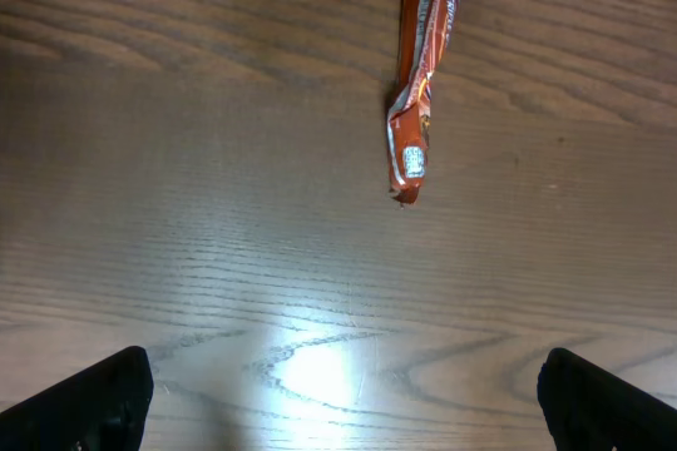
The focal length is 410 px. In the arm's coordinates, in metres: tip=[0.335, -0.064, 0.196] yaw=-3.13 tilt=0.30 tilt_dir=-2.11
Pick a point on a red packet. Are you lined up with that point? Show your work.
Red packet: at (411, 135)
Spot straight below the gripper: (296, 216)
Gap right in the image: about 0.070 m
Gap up in the image: about 0.057 m
Image right, in the arm's axes = (cos(yaw), sin(yaw)) = (cos(-3.13), sin(-3.13)) = (-1.000, -0.012)
Image up, in the arm's axes = (-sin(yaw), cos(yaw)) = (0.012, -1.000)
Move = gap right * image right + gap up * image up = 0.070 * (-1.000, -0.012) + 0.057 * (0.012, -1.000) = (-0.069, -0.058) m
New position = tip + move = (0.335, -0.064) + (-0.069, -0.058) = (0.266, -0.122) m
Length of the move = sqrt((-0.069)^2 + (-0.058)^2) = 0.090 m
Lined up (within 0.02 m)? 0.090 >= 0.02, so no
